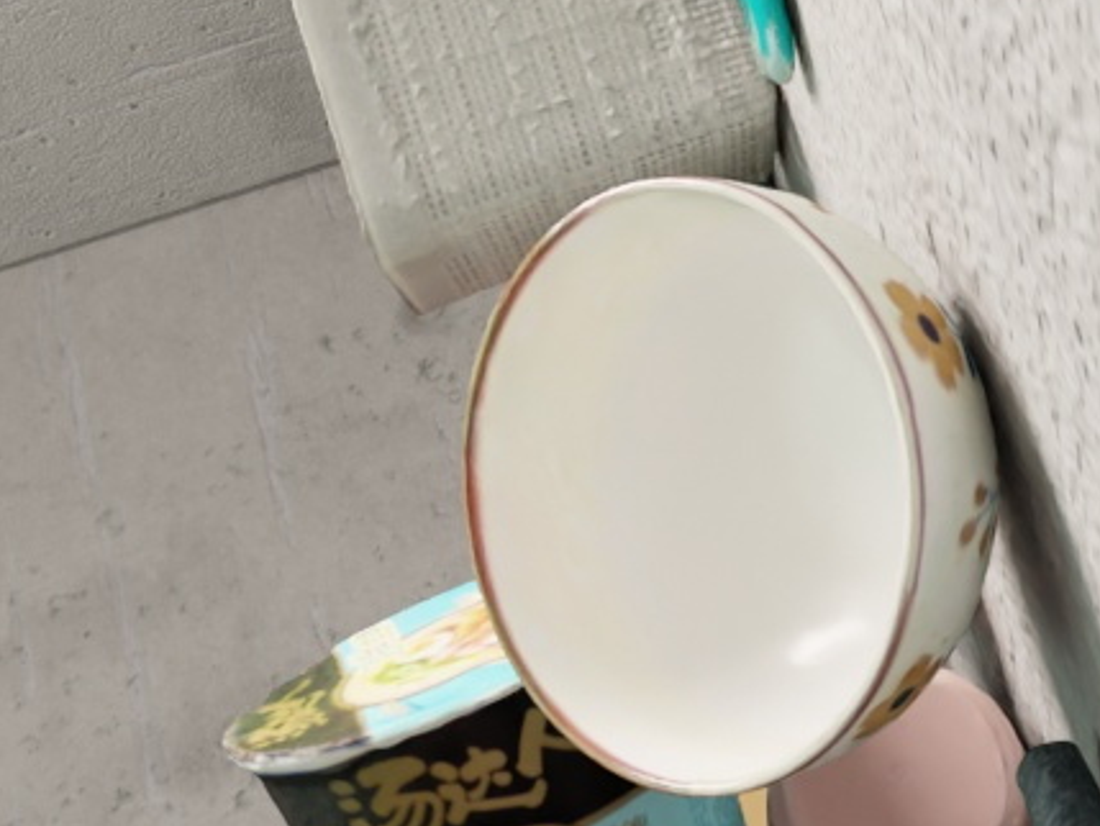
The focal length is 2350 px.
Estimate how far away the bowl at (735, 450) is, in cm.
44.9
